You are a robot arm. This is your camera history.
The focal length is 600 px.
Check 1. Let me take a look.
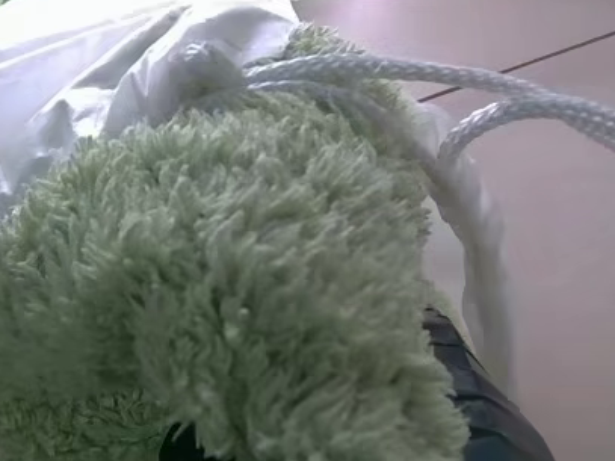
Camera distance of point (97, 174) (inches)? 2.6 inches
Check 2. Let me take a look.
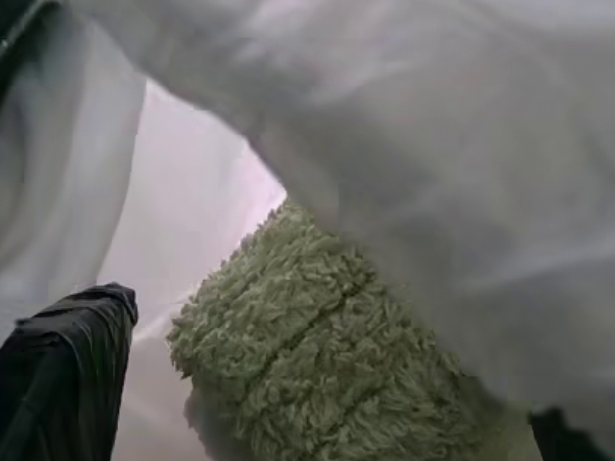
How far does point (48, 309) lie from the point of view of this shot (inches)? 3.2 inches
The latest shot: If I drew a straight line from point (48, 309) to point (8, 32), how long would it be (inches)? 1.5 inches
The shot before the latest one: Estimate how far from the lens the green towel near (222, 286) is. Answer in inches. 2.2 inches
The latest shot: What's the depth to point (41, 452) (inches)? 2.3 inches
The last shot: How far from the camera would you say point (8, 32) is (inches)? 2.8 inches
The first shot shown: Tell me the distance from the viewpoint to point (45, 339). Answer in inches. 2.6 inches
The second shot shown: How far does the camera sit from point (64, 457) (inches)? 2.5 inches
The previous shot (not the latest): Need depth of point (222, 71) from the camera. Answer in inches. 3.1 inches
